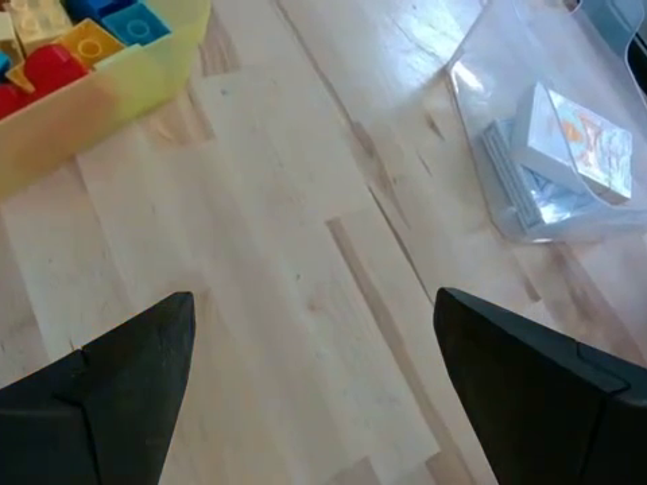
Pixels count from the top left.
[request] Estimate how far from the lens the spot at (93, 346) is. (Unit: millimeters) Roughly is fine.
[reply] 73 mm.
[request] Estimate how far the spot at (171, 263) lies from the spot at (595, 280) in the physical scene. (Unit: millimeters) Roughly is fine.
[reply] 318 mm.
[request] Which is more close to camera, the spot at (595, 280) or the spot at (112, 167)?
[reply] The spot at (112, 167).
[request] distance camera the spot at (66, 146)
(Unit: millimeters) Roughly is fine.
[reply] 230 mm.
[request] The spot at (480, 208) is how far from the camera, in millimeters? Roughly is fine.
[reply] 346 mm.
